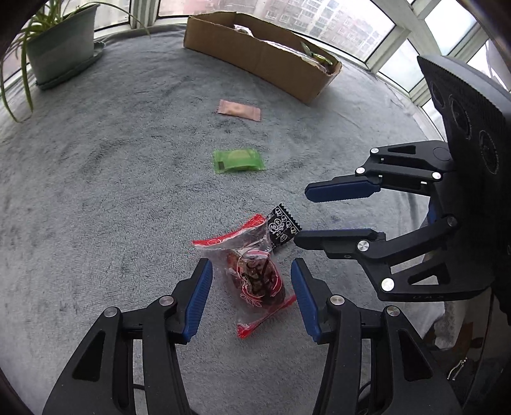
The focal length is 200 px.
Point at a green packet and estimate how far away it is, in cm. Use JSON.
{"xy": [238, 160], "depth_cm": 17.2}
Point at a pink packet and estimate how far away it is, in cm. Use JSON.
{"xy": [240, 110], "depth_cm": 20.2}
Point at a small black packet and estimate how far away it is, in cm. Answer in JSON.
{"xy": [283, 228], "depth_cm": 15.5}
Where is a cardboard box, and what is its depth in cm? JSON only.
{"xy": [255, 57], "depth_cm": 21.8}
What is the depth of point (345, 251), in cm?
10.6
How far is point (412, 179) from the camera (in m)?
0.101
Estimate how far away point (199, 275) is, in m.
0.097
